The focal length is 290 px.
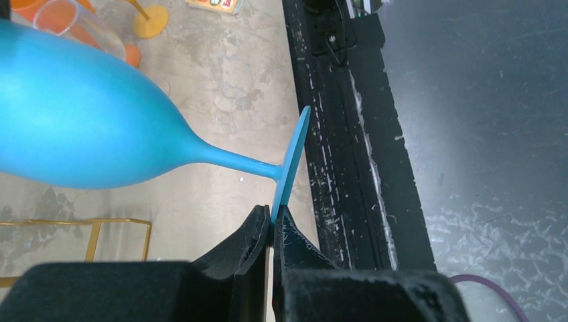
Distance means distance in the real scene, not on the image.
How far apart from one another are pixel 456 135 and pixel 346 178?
15.3cm

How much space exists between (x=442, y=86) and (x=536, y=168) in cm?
15.1

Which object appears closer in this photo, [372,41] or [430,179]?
[430,179]

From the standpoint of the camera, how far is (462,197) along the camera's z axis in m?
0.353

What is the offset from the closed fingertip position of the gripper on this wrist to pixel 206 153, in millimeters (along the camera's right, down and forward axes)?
(-35, -31, 4)

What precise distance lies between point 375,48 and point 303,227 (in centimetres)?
28.4

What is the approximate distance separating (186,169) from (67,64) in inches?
12.68

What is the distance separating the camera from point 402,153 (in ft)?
1.247

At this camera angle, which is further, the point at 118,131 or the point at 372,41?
the point at 372,41

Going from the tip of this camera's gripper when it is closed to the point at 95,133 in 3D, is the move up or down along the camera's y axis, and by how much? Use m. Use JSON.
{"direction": "up", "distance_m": 0.038}

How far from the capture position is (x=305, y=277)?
33mm

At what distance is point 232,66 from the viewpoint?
1.573 feet

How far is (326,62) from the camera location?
445mm

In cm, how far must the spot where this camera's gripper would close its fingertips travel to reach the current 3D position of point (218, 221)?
28.2

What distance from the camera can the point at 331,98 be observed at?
1.394 ft

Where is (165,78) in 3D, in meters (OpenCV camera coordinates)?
(-0.213, -0.148, 0.498)

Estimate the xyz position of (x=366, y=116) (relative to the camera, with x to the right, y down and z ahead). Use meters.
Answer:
(0.110, -0.067, 0.404)

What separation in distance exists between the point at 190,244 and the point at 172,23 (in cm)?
40.4

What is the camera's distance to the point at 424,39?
1.379 ft

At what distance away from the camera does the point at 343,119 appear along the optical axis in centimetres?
41.3

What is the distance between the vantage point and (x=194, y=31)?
1.691 feet

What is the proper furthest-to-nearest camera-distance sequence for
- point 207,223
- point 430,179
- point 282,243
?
point 207,223 → point 430,179 → point 282,243

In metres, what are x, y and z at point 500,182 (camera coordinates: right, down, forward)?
(0.260, 0.023, 0.350)

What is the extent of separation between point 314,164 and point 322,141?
3.4 centimetres

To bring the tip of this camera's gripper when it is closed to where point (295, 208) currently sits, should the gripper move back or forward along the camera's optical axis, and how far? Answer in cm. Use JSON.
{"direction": "forward", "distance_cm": 24.6}

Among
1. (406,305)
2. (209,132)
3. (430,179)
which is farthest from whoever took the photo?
(209,132)

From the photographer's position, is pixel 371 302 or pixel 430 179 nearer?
pixel 371 302
